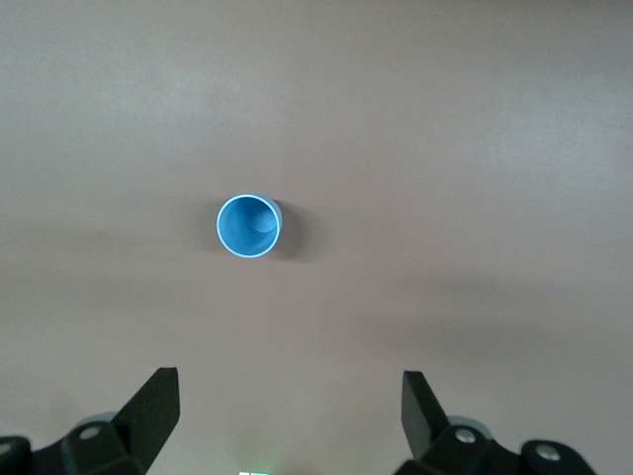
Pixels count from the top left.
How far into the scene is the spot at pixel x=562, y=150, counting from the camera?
I'd say 54.1 cm.

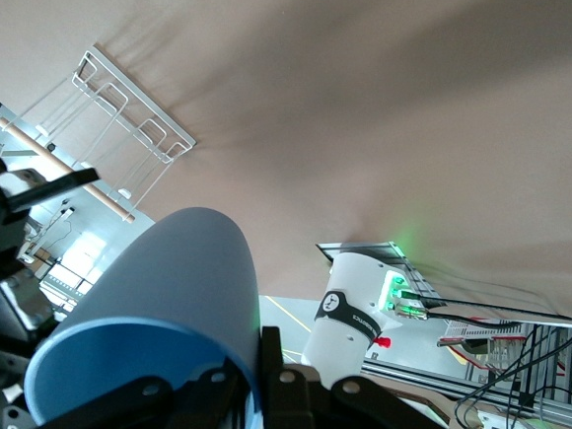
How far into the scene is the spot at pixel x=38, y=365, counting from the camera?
I'd say 12.7 cm.

